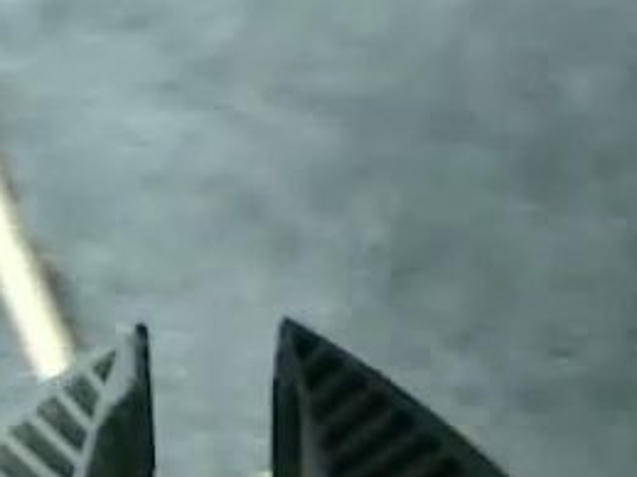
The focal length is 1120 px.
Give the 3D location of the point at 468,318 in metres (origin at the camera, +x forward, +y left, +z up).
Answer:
(0.194, -0.026, -0.014)

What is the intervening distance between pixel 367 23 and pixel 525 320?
0.193 feet

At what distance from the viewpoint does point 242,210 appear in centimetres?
18.4

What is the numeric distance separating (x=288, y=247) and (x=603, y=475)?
73 millimetres

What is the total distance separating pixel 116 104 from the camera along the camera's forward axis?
176mm

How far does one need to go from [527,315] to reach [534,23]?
0.05 metres

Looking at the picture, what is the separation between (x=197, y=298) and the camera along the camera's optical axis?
0.19 meters

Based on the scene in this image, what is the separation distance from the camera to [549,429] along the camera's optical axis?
20.3 centimetres

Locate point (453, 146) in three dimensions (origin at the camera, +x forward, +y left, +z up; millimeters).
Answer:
(184, -22, 15)

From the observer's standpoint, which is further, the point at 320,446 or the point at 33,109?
the point at 33,109

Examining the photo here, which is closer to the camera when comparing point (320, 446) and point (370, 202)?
point (320, 446)

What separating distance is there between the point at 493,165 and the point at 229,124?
4.4 centimetres

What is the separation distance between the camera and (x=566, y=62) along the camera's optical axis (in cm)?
18.0

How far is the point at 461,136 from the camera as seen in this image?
0.18m

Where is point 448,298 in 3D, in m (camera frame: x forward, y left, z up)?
(0.193, -0.022, -0.010)

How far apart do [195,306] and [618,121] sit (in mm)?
76

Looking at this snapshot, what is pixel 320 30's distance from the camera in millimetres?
174

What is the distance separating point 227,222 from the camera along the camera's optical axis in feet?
0.61

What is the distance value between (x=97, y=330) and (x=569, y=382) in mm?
83

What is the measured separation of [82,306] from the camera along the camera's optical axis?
189mm
